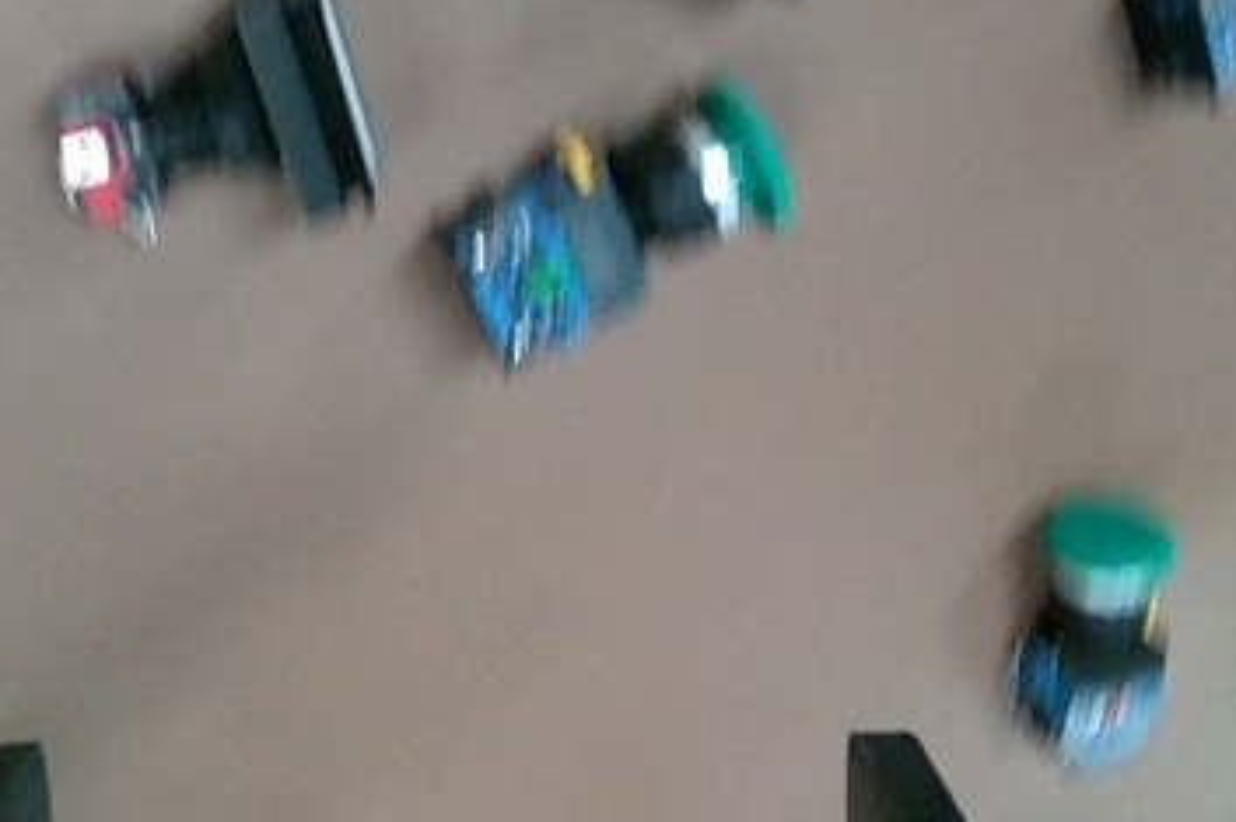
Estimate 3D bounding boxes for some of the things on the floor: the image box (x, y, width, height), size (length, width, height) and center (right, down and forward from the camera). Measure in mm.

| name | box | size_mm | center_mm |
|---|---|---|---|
| small robot with green wheel | [434, 80, 357, 291] | [78, 39, 32] | [-4, -48, 313] |

